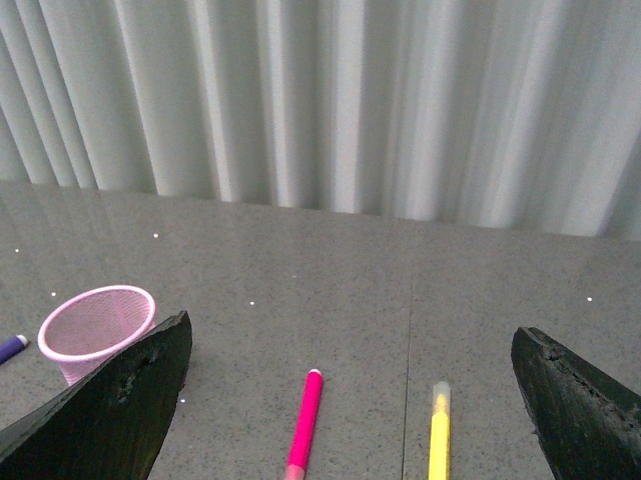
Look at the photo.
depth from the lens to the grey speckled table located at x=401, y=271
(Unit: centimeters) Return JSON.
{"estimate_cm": 55}
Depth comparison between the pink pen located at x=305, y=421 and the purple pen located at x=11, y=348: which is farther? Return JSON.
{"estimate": "purple pen"}
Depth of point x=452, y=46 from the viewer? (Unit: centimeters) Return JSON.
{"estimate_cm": 55}
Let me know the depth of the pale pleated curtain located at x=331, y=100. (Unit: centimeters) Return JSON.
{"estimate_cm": 64}
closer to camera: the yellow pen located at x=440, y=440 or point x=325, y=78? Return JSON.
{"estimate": "yellow pen located at x=440, y=440"}
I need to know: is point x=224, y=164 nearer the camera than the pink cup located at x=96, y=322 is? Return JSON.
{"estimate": false}
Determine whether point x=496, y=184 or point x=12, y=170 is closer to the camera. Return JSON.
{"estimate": "point x=496, y=184"}
